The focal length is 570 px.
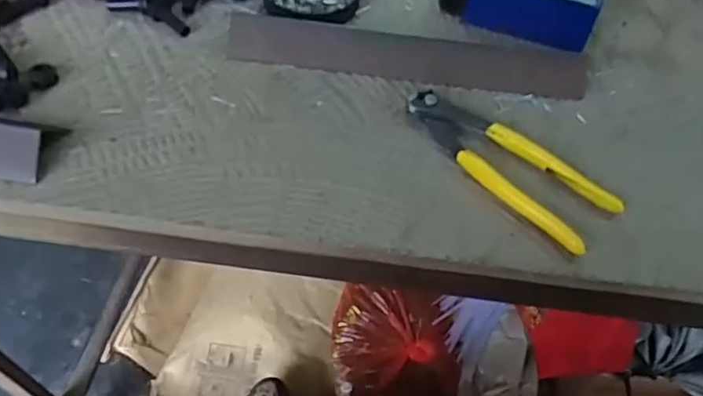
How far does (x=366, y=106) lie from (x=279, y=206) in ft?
0.382

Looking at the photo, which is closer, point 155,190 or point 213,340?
point 155,190

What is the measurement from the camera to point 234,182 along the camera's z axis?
390 millimetres

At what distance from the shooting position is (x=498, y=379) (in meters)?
1.074

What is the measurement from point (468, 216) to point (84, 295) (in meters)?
1.098

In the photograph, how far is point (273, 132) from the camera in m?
0.422

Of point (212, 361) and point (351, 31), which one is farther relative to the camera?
point (212, 361)

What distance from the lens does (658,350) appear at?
91.2 centimetres

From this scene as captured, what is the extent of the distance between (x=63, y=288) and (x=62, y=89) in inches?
36.94

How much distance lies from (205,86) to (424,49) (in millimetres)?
180

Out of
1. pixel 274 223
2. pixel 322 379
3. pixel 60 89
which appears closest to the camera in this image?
pixel 274 223

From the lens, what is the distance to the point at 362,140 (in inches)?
16.54

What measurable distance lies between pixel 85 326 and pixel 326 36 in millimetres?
982

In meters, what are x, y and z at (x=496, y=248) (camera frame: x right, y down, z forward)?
(0.093, 0.033, 0.364)

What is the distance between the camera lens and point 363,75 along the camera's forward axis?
0.467 meters

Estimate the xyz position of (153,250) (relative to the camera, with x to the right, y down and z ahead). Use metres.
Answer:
(-0.138, 0.037, 0.408)

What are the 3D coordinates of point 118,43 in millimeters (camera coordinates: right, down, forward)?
(-187, -124, 475)

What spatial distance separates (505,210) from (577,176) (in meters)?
0.056

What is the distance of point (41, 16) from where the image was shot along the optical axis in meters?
0.495

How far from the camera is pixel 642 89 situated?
468 mm

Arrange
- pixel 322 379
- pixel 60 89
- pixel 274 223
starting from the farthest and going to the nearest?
pixel 322 379
pixel 60 89
pixel 274 223

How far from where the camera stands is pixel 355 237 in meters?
0.365

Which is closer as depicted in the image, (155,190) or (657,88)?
(155,190)
